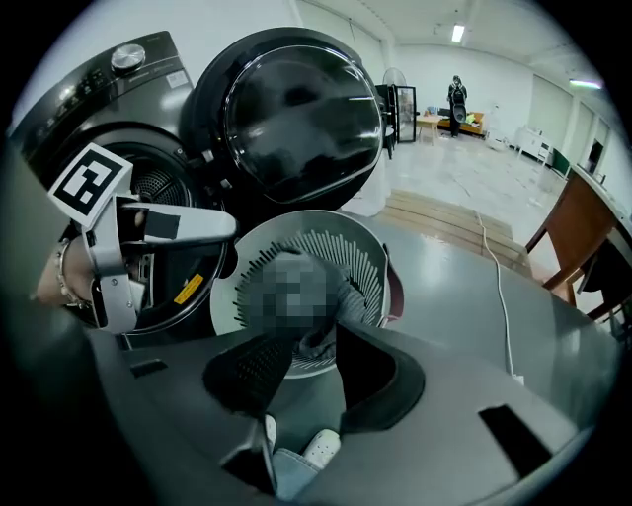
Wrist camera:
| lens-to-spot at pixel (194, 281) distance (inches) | 13 |
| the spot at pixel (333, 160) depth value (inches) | 12 |
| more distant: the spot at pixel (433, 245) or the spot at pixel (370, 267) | spot at pixel (433, 245) |
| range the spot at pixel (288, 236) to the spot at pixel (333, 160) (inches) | 9 |
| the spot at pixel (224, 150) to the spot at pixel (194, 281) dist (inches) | 13 |
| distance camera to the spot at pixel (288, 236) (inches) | 16 |
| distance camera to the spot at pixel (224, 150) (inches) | 8 |
